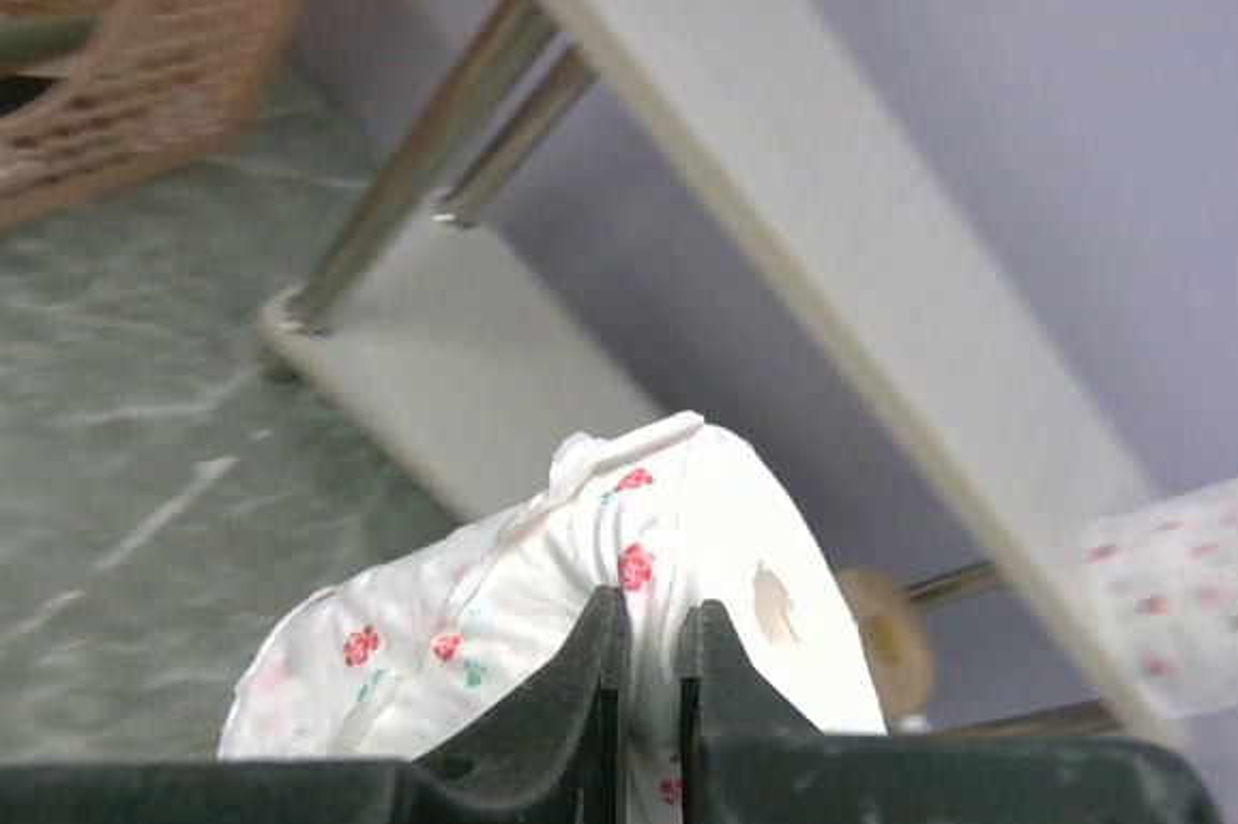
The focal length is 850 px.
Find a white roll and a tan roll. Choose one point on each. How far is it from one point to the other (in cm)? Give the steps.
White roll: at (670, 511), depth ≈ 16.4 cm
Tan roll: at (897, 651), depth ≈ 61.4 cm
Offset in the image plane ≈ 18.1 cm
Depth offset = 61.4 - 16.4 = 45.0 cm
Distance = √(offset in the image plane² + depth offset²) = √(18.1² + 45.0²) = 48.5 cm
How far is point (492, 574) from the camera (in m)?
0.168
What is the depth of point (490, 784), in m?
0.068
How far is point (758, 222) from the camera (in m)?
0.345
